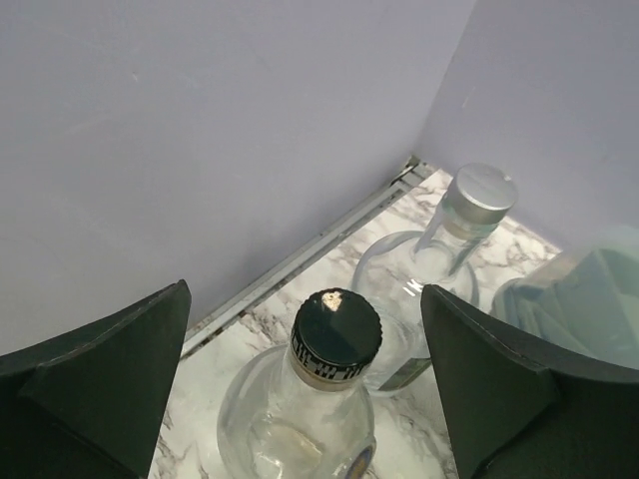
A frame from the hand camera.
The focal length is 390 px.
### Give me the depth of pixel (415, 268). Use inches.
~10.1 inches.

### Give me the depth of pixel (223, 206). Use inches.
~12.4 inches.

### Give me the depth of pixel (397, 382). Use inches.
~12.6 inches.

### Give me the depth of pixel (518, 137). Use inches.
~19.3 inches.

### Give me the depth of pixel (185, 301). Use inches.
~5.7 inches.

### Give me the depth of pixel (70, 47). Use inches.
~6.4 inches.

